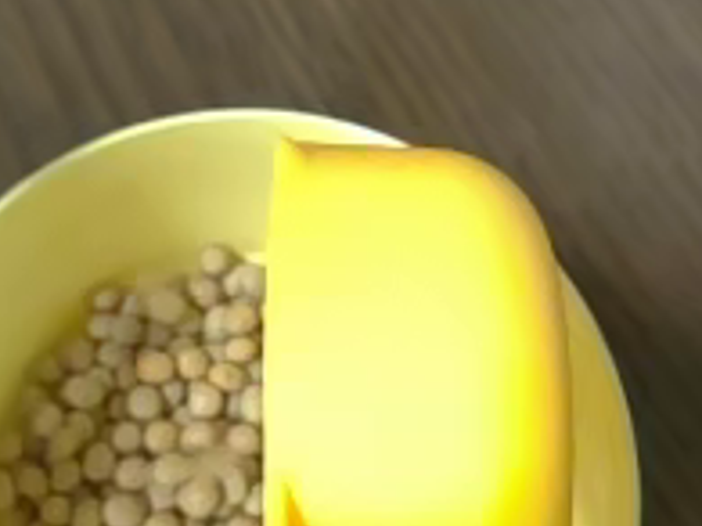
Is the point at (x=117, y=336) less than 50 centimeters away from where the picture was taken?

yes

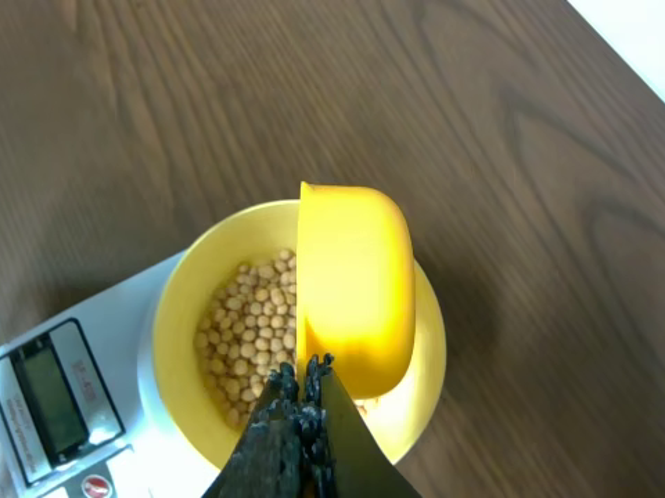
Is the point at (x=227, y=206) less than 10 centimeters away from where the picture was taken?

no

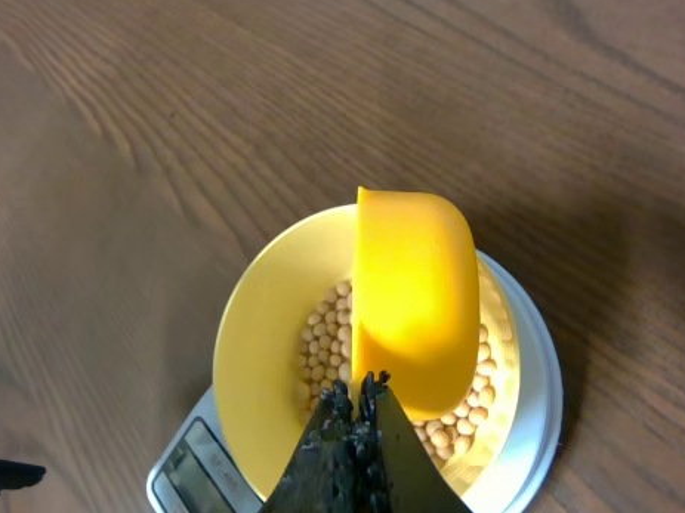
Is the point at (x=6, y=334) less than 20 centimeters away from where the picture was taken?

no

